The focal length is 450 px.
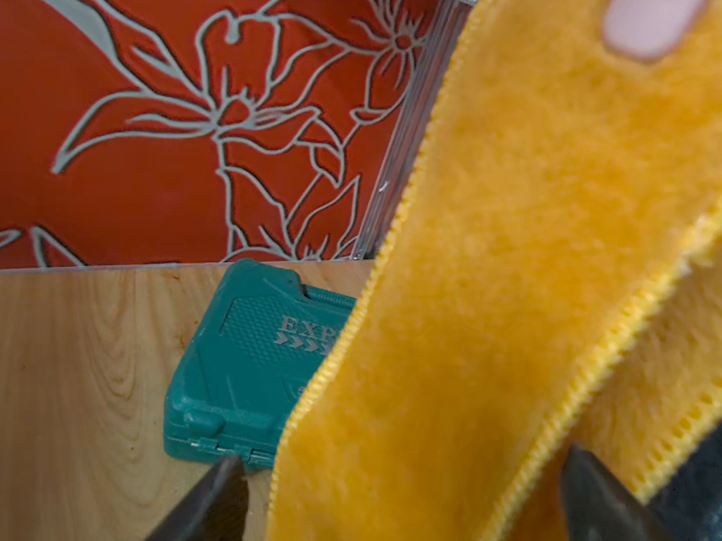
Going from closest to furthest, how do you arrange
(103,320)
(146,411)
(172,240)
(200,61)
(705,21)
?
(705,21), (146,411), (103,320), (200,61), (172,240)

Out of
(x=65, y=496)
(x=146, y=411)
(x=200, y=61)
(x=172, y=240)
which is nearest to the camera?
(x=65, y=496)

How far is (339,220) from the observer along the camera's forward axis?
67.3 cm

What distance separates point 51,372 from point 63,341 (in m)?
0.031

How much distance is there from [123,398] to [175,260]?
0.769 ft

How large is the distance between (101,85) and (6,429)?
285 millimetres

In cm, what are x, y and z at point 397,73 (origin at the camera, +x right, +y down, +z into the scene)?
(4.9, -24.5, 57.0)

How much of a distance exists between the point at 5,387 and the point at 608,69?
16.99 inches

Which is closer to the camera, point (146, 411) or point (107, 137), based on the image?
point (146, 411)

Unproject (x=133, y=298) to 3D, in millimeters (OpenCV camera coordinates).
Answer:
(-219, 22, 467)

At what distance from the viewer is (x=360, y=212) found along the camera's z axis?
0.682 m

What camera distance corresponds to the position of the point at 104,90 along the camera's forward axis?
44.6cm

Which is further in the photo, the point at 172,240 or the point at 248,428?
the point at 172,240

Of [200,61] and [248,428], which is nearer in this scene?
[248,428]

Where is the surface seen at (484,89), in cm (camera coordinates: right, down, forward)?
(2.9, -4.0, 10.0)

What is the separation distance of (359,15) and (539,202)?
1.614 ft

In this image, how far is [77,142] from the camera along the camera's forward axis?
46.5 centimetres

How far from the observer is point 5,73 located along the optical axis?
40.9 centimetres

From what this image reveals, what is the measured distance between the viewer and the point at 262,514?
13.47 inches

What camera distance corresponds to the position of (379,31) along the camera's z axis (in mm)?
526

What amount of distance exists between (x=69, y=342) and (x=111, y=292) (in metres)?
0.067

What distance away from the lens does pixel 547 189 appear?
9.1 cm

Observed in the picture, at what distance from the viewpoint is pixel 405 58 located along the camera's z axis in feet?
1.847
